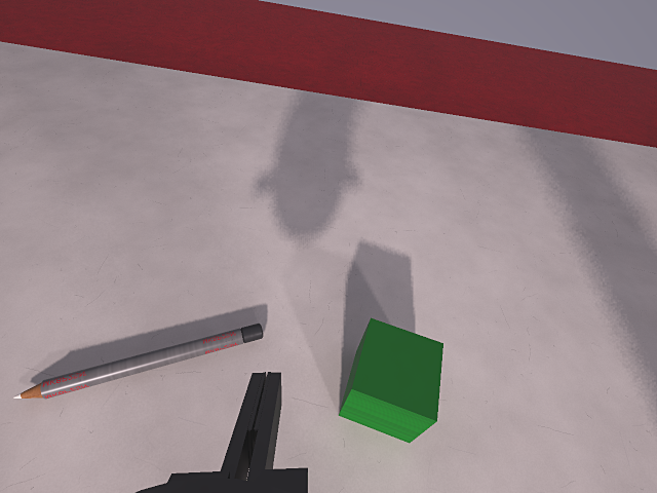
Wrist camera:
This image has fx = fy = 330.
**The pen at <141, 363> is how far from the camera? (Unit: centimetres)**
19.3

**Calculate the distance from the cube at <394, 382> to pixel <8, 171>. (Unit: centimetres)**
37.3

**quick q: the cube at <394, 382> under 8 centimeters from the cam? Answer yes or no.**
No

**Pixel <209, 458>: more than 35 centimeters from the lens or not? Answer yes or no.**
No

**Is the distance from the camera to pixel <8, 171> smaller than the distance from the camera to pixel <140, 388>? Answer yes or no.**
No

